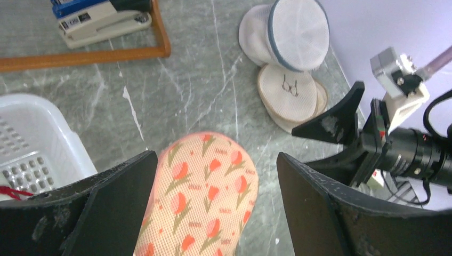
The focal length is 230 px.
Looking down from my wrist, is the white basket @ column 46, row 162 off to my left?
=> yep
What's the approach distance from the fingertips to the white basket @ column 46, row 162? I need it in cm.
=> 8.2 cm
